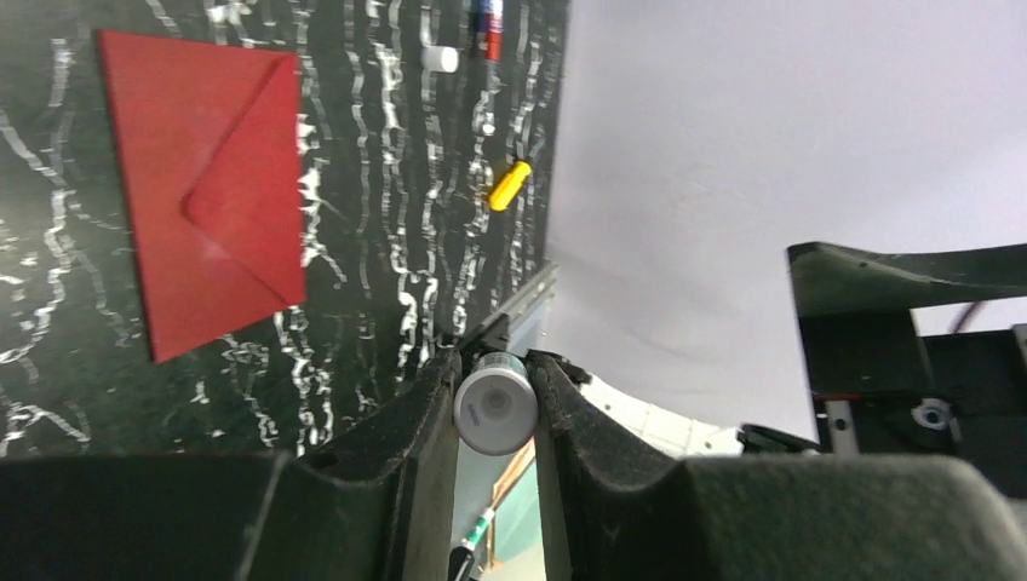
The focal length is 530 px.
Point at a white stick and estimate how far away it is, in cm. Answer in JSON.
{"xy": [494, 409], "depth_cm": 12.0}
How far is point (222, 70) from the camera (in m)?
0.277
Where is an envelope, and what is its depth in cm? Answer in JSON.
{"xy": [206, 194], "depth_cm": 28.5}
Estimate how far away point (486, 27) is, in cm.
49.6
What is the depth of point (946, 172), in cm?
60.5
